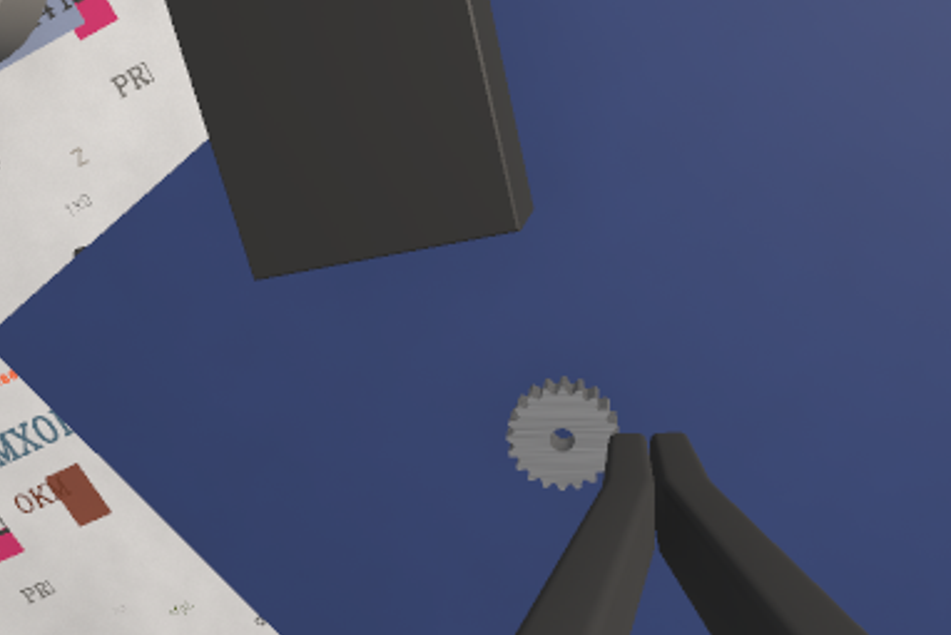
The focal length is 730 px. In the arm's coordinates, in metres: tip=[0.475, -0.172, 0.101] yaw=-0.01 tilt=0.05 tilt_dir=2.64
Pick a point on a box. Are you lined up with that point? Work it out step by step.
Box: pixel (342, 48)
Where the gripper would land: (631, 317)
Error right in the image ≈ -0.081 m
Error up in the image ≈ 0.092 m
Image right, in the arm's axes = (cos(yaw), sin(yaw)) = (cos(-0.01), sin(-0.01)) = (1.000, -0.010)
Image up, in the arm's axes = (-sin(yaw), cos(yaw)) = (0.010, 1.000)
Move = error right * image right + error up * image up = -0.081 * (1.000, -0.010) + 0.092 * (0.010, 1.000) = (-0.080, 0.093) m
Target = tip + move = (0.475, -0.172) + (-0.080, 0.093) = (0.395, -0.079) m
Length of the move = sqrt((-0.080)^2 + 0.093^2) = 0.123 m
Lined up (within 0.02 m)? 0.123 >= 0.02, so no
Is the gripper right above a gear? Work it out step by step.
Gear: pixel (551, 417)
Where the gripper would land: (631, 317)
Error right in the image ≈ -0.029 m
Error up in the image ≈ -0.033 m
Image right, in the arm's axes = (cos(yaw), sin(yaw)) = (cos(-0.01), sin(-0.01)) = (1.000, -0.010)
Image up, in the arm's axes = (-sin(yaw), cos(yaw)) = (0.010, 1.000)
Move = error right * image right + error up * image up = -0.029 * (1.000, -0.010) + (-0.033) * (0.010, 1.000) = (-0.029, -0.033) m
Target = tip + move = (0.475, -0.172) + (-0.029, -0.033) = (0.446, -0.205) m
Length of the move = sqrt((-0.029)^2 + (-0.033)^2) = 0.044 m
Lined up (within 0.02 m)? 0.044 >= 0.02, so no
